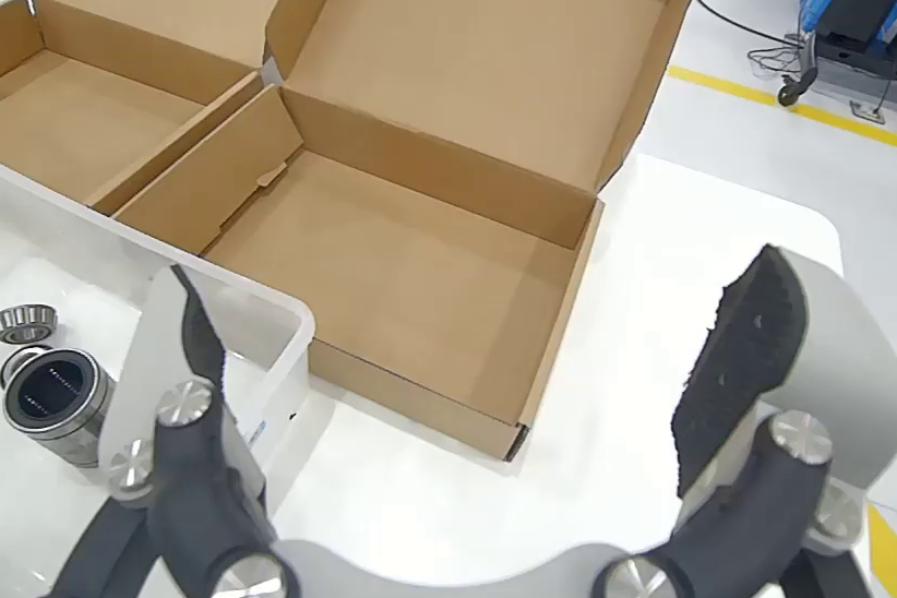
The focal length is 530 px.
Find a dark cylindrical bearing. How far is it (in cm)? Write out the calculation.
Position in the image: (57, 394)
Edge pixels: (46, 447), (68, 349)
Size in pixels = √((68 - 46)² + (447 - 349)²) = 100 px
Physical size ≈ 5.5 cm
Depth = focal length · physical size / size in pixels = 530 · 5.5 / 100 = 29.1 cm
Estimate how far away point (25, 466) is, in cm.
31.3
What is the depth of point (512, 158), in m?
0.443
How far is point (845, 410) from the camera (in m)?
0.078
